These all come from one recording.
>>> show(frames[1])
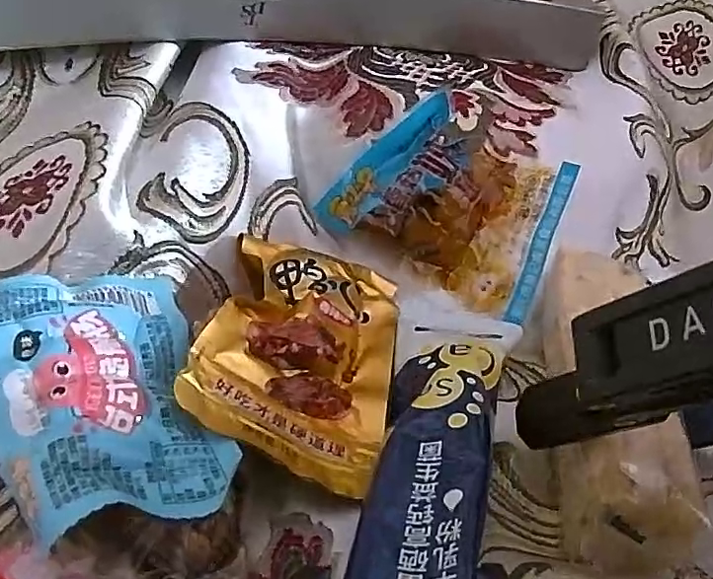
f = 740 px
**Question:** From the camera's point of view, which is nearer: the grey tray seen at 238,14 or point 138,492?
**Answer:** point 138,492

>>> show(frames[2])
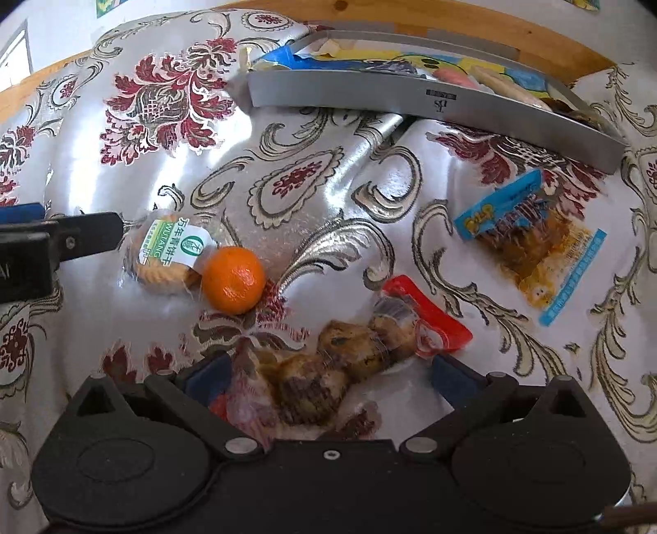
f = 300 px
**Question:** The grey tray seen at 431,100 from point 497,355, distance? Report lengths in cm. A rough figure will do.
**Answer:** 19 cm

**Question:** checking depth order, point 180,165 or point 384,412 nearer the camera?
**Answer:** point 384,412

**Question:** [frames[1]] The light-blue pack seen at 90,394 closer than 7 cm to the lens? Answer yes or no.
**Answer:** no

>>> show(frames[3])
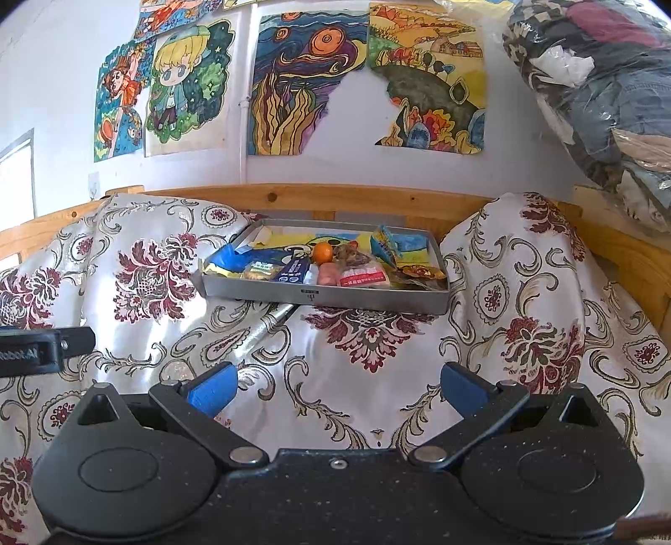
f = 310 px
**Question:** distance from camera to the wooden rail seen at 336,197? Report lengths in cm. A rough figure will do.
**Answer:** 61 cm

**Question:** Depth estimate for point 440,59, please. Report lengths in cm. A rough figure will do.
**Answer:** 53 cm

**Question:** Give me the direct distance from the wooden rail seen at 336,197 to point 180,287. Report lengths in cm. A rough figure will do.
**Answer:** 35 cm

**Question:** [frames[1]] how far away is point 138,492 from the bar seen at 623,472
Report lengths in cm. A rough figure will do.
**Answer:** 12 cm

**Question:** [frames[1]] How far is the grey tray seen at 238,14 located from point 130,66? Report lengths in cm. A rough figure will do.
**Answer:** 5 cm

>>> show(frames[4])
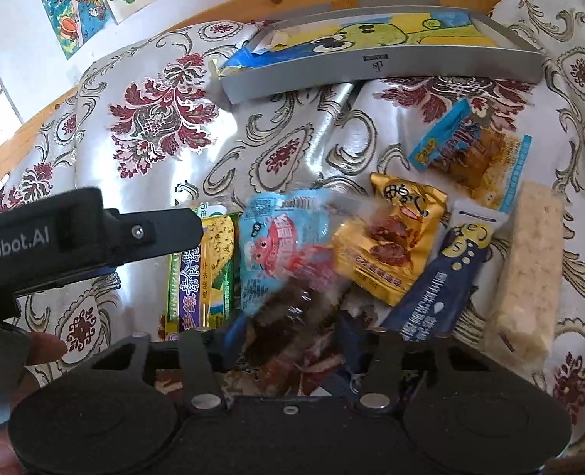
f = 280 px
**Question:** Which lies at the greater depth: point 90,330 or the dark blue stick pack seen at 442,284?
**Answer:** point 90,330

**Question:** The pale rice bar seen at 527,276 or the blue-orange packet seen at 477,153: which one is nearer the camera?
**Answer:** the pale rice bar

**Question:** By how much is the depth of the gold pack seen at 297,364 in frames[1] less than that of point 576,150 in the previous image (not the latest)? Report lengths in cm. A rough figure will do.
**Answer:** 17 cm

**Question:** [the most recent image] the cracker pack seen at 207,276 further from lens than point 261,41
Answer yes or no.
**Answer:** no

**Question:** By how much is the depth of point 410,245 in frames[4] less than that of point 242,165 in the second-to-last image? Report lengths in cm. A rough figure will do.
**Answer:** 49 cm

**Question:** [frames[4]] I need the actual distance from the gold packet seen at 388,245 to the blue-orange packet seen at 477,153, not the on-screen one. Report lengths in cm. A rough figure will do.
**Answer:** 11 cm

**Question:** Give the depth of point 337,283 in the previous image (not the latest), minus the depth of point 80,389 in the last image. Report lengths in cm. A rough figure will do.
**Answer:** 38 cm

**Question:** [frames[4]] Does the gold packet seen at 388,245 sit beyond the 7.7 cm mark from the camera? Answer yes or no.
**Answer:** yes

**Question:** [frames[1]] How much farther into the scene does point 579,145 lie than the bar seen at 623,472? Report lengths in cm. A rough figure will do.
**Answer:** 14 cm

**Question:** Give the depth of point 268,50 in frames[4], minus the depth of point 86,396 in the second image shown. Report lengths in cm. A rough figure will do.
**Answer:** 31 cm

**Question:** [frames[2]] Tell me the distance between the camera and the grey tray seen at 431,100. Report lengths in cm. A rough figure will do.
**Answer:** 20 cm

